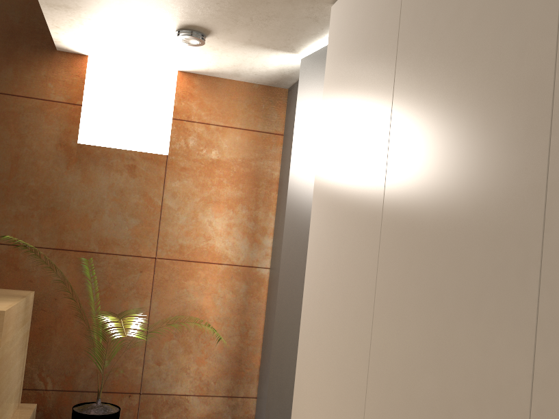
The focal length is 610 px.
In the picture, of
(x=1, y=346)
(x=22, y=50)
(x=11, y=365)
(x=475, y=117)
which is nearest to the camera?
(x=475, y=117)

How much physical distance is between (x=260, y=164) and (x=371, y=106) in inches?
87.5

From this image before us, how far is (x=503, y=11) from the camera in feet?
4.72

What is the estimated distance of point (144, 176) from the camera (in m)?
4.16

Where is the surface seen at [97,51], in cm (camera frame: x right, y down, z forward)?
(-119, -104, 398)

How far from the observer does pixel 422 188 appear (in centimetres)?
174

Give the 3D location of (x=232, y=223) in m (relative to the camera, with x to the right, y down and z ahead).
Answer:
(-0.33, 0.10, 4.30)

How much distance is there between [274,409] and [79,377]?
1429mm

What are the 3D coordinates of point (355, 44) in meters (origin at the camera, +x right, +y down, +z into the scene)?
(0.31, -0.66, 2.44)

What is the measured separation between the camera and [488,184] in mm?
1417

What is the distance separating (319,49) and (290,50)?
0.80 feet

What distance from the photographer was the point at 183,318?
419cm

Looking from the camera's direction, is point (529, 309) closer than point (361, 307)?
Yes

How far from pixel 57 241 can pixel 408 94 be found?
2.87 m

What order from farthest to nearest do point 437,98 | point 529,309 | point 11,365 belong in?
point 11,365 > point 437,98 > point 529,309

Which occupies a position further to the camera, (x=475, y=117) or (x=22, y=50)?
(x=22, y=50)

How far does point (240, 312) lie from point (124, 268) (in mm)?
862

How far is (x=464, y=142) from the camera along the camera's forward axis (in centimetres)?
154

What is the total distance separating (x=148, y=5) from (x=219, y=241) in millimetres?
1746

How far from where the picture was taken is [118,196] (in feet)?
13.5

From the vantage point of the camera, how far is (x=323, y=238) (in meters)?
2.56

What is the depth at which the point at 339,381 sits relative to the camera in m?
2.20

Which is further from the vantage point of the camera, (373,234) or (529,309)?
(373,234)
